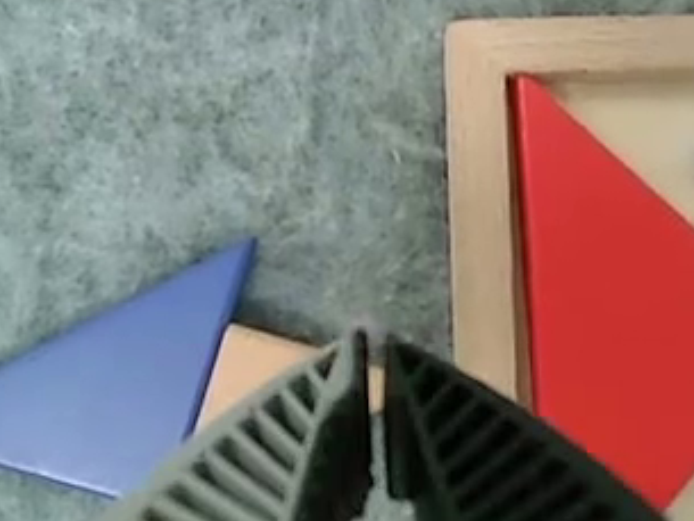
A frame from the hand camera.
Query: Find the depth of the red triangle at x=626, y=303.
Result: roughly 15.6 centimeters
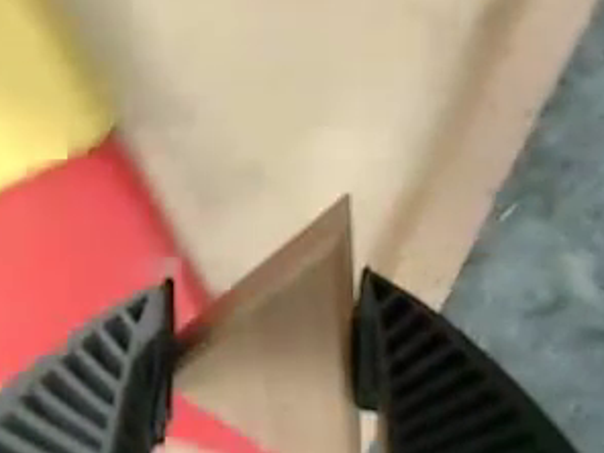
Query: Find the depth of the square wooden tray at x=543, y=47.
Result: roughly 13.0 centimeters
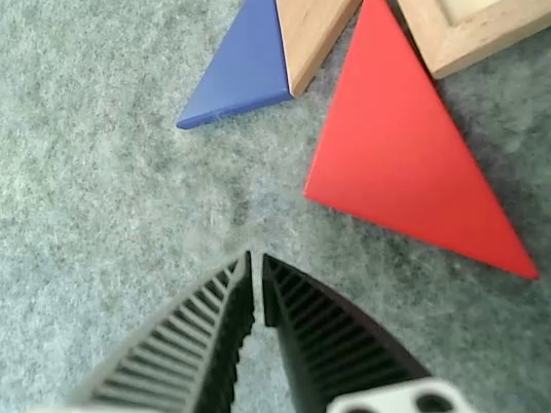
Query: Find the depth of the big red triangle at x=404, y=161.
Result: roughly 11.7 centimeters
